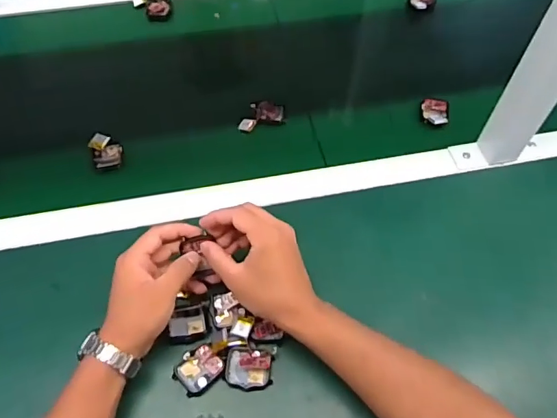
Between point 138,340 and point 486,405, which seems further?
point 138,340

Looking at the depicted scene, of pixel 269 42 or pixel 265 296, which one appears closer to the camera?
pixel 265 296

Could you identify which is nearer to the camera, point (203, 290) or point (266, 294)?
point (266, 294)

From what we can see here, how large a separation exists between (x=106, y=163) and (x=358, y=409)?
0.407 meters

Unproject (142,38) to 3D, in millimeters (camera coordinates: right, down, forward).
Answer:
(-224, -283, 801)

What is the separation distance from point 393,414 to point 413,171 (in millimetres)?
341

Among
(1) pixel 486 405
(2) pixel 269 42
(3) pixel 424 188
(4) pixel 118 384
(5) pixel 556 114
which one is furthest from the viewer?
(2) pixel 269 42

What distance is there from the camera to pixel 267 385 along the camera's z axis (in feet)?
1.527

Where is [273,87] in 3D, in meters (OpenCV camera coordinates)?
(-0.010, -0.215, 0.858)

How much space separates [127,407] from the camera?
1.507 feet

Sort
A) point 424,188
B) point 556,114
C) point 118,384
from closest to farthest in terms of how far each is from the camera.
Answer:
point 118,384 → point 424,188 → point 556,114

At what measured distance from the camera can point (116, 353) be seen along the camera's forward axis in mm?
425

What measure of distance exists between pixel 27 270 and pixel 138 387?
0.606 feet

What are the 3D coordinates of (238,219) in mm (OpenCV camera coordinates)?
(-37, 10, 447)

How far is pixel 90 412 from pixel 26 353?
6.03 inches

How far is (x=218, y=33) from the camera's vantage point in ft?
2.664

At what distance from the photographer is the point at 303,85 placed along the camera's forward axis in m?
0.853

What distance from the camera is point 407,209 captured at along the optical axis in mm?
574

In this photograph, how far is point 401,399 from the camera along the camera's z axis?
0.399 metres

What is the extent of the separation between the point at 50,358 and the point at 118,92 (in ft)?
1.528

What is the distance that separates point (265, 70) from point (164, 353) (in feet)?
1.765

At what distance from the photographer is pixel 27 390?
0.508 metres

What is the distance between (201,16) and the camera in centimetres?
79.6
